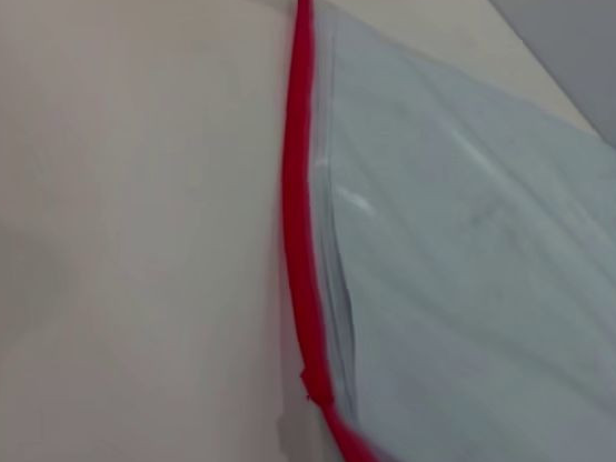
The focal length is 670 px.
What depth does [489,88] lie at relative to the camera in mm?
380

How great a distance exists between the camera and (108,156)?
22.5cm

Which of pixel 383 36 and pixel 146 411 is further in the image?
pixel 383 36

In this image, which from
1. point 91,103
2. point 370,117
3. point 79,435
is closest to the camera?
point 79,435

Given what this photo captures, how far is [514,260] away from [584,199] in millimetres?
87

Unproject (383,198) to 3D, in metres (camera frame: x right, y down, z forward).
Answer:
(0.031, -0.014, 0.278)

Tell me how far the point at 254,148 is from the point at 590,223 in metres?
0.187

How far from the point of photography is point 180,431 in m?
0.187

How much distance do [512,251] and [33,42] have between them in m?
0.209

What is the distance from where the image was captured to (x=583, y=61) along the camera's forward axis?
41.1cm

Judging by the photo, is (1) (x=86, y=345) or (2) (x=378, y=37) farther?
(2) (x=378, y=37)

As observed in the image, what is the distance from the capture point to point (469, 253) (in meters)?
0.283

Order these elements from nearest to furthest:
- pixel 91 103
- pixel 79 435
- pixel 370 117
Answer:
1. pixel 79 435
2. pixel 91 103
3. pixel 370 117

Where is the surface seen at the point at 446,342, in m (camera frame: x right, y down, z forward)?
(0.051, 0.041, 0.247)

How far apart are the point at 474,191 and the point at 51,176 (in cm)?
18.6

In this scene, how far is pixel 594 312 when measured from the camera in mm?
299

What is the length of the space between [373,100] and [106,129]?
0.135 m

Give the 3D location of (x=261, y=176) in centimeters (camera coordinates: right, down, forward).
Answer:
(-1.7, -2.1, 25.3)

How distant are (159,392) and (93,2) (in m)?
0.160

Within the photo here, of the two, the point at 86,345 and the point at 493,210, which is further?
the point at 493,210

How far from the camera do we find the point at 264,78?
0.946ft

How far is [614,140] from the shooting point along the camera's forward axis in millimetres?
406

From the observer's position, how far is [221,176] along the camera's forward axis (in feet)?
0.797
